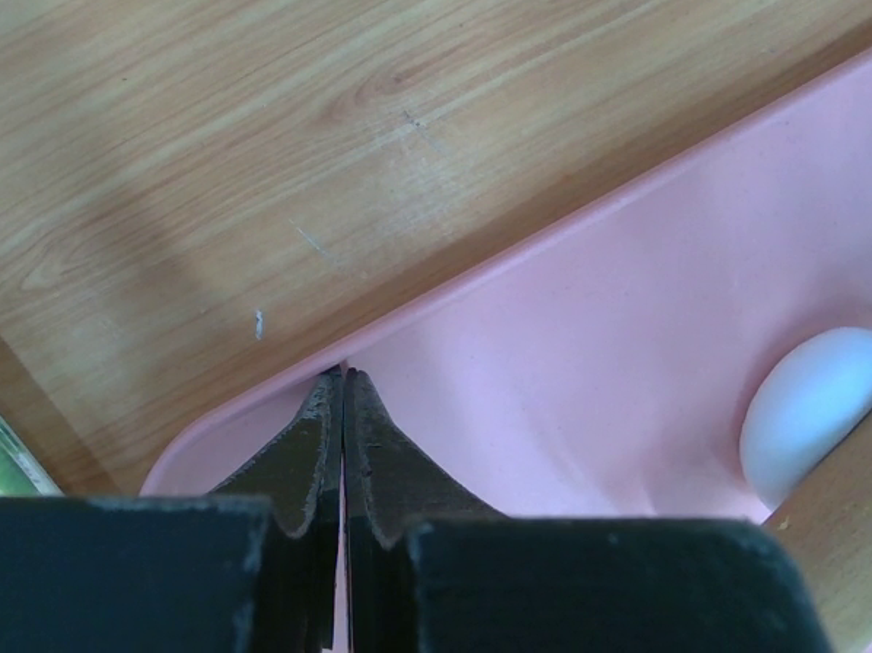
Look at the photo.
Left of the end effector or right of it, where's the wooden roller at (863, 522)?
Right.
